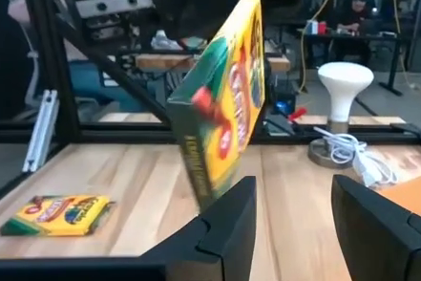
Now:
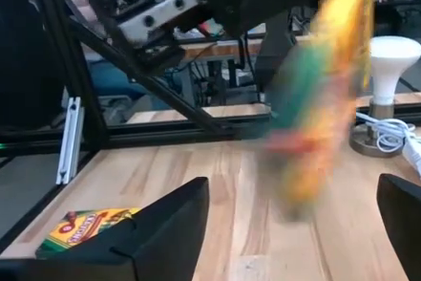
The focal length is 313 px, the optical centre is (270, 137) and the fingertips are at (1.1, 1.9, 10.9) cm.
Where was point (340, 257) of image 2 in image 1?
[287, 245]
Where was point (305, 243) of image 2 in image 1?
[259, 232]
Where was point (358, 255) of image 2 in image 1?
[303, 244]
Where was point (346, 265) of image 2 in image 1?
[291, 251]
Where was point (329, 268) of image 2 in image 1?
[277, 252]
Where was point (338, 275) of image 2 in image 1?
[284, 259]
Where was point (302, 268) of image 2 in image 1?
[254, 252]
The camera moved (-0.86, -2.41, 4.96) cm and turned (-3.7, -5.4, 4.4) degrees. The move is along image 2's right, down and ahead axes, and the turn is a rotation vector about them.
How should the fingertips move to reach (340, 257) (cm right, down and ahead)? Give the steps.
Same point in image 1: (287, 245)
Lens distortion: small
With the camera's turn undone = (287, 245) rotated by (3.7, 5.4, -4.4) degrees = (324, 221)
Shift in y = 221 - 257 = -36 px
Pixels from centre = 221 - 137 = 84 px
Depth = (focal length * move down - pixels from centre * move ahead) / shift = (313 * (-2.41) - 84 * 4.96) / (-36) = (-754.33 - 416.64) / (-36) = -1170.97 / (-36) = 32.5 cm
Right of the camera = (x - centre x) * depth / focal length = (340 - 270) * 32.5 / 313 = 7.3 cm
Down from the camera = (y - centre y) * depth / focal length = (257 - 137) * 32.5 / 313 = 12.5 cm
From the fingertips = (right, down, depth) - fingertips = (7.3, 12.5, 32.5) - (1.1, 1.9, 10.9) = (6.2, 10.6, 21.6) cm
Between the fingers? no
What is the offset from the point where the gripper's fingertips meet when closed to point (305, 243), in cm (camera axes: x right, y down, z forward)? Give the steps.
Same point in image 1: (259, 232)
Lens distortion: small
With the camera's turn undone = (259, 232) rotated by (3.7, 5.4, -4.4) degrees = (295, 210)
Shift in y = 210 - 243 = -33 px
Pixels from centre = 210 - 137 = 73 px
Depth = (focal length * move down - pixels from centre * move ahead) / shift = (313 * (-2.41) - 73 * 4.96) / (-33) = (-754.33 - 362.08) / (-33) = -1116.41 / (-33) = 33.8 cm
Right of the camera = (x - centre x) * depth / focal length = (305 - 270) * 33.8 / 313 = 3.8 cm
Down from the camera = (y - centre y) * depth / focal length = (243 - 137) * 33.8 / 313 = 11.4 cm
From the fingertips = (right, down, depth) - fingertips = (3.8, 11.4, 33.8) - (1.1, 1.9, 10.9) = (2.7, 9.5, 22.9) cm
Between the fingers? no
